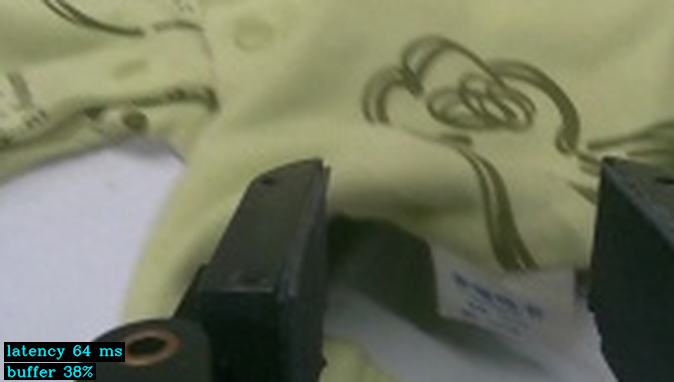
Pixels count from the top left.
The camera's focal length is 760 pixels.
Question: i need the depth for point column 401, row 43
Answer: 17.4 centimeters

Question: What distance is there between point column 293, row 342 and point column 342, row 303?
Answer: 9.5 centimeters

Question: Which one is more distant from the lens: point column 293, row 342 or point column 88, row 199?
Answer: Point column 88, row 199

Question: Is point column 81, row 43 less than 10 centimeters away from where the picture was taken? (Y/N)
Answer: N

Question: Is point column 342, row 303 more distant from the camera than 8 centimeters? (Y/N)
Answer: Y

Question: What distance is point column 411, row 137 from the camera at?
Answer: 14.4 centimeters

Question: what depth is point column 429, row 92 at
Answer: 17.0 centimeters

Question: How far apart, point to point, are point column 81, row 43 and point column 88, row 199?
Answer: 4.9 centimeters

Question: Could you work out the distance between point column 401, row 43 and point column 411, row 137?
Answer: 3.9 centimeters

